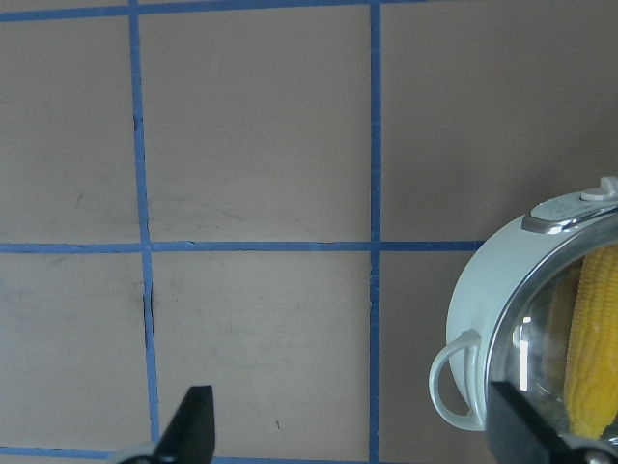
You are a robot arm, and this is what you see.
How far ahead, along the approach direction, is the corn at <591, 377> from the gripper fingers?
8 in
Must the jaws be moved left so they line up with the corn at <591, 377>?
no
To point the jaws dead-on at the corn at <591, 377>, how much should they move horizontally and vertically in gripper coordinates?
right 8 in and down 3 in
